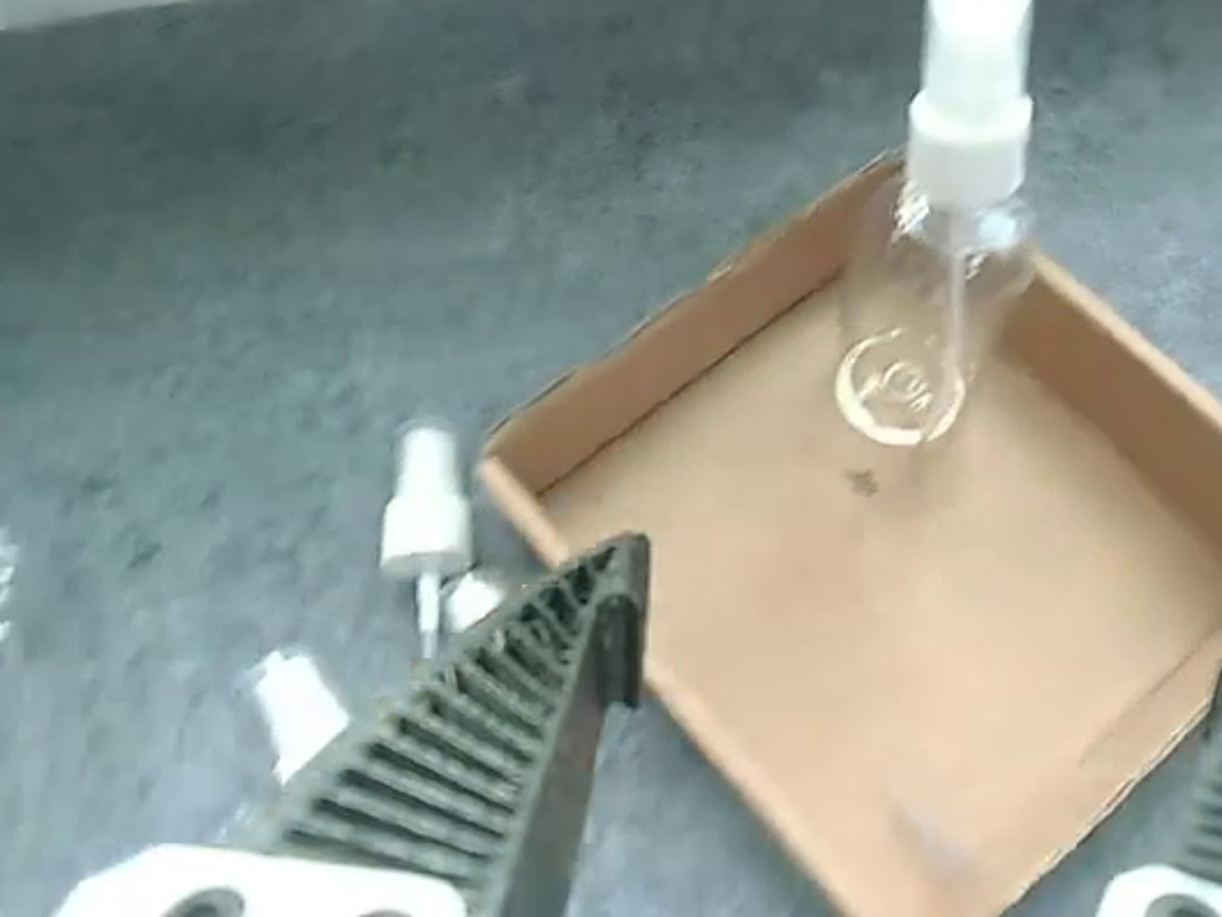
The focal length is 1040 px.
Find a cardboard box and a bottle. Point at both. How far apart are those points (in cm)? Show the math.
Cardboard box: at (929, 652), depth ≈ 28.1 cm
Bottle: at (941, 257), depth ≈ 22.8 cm
Difference across the image ≈ 10.1 cm
Depth difference = 28.1 - 22.8 = 5.3 cm
Straight-line distance = √(difference across the image² + depth difference²) = √(10.1² + 5.3²) = 11.4 cm
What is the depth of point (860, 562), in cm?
29.2
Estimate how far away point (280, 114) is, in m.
0.362
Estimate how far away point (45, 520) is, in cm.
29.3
